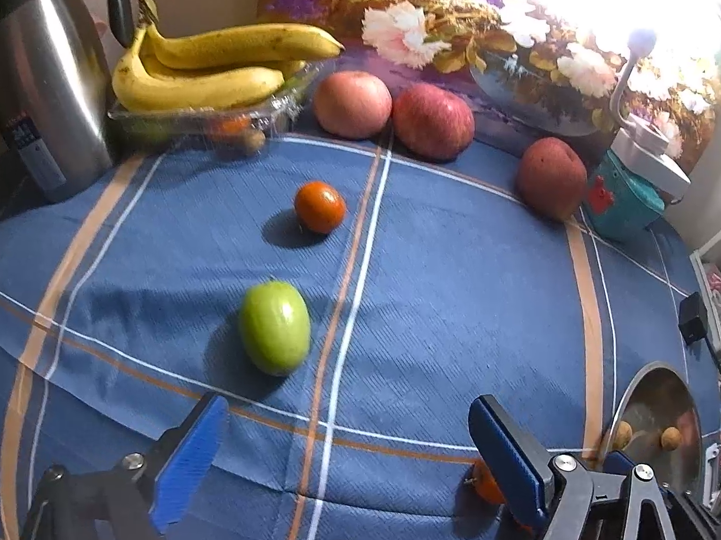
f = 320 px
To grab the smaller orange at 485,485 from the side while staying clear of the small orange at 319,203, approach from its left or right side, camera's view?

right

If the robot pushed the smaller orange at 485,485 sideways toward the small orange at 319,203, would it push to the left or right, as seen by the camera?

left

